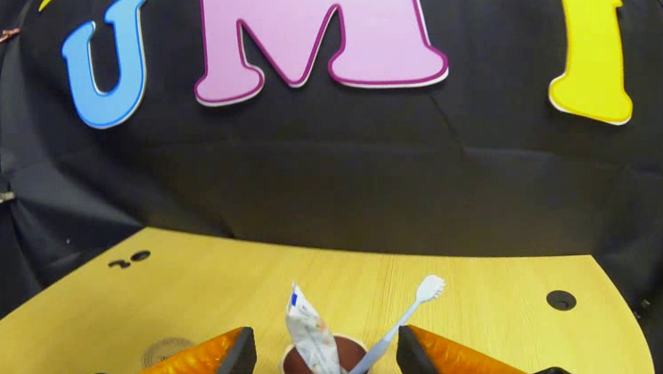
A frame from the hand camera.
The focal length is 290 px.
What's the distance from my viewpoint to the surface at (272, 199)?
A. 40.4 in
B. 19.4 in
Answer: B
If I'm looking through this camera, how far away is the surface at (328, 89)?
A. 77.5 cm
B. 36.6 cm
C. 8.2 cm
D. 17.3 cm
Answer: B
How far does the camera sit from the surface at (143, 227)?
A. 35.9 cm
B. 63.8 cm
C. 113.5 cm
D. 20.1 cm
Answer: B
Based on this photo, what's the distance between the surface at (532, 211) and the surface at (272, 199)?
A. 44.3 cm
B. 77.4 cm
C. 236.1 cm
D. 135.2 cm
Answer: A
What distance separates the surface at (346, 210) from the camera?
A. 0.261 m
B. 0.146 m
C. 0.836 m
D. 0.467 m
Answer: D
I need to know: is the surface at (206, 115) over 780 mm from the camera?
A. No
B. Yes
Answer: A
